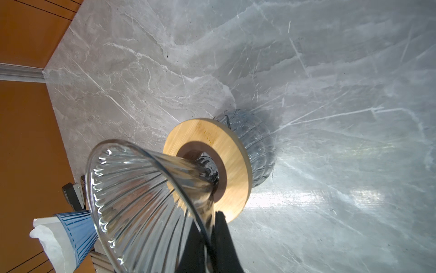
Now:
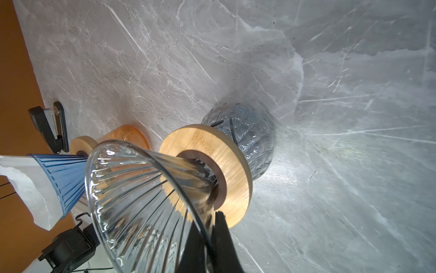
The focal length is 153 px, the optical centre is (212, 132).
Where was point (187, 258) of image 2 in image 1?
on the gripper
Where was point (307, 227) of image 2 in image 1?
[291, 229]
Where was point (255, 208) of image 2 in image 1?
[243, 223]
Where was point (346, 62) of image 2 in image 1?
[255, 80]
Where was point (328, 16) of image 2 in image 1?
[232, 56]
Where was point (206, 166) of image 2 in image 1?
moved
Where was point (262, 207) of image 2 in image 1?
[248, 220]
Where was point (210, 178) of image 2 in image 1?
moved
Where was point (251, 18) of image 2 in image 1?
[190, 73]
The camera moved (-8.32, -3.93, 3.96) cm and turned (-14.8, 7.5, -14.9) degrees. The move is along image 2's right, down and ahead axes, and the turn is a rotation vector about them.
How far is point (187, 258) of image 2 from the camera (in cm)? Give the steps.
Same point in image 1: it moves with the camera, so can't triangulate
Estimated depth ≈ 6.2 cm
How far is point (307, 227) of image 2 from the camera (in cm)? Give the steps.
Same point in image 1: (291, 229)
Lens distortion: small, but non-square pixels can throw off triangulation
Estimated depth ≈ 22.0 cm
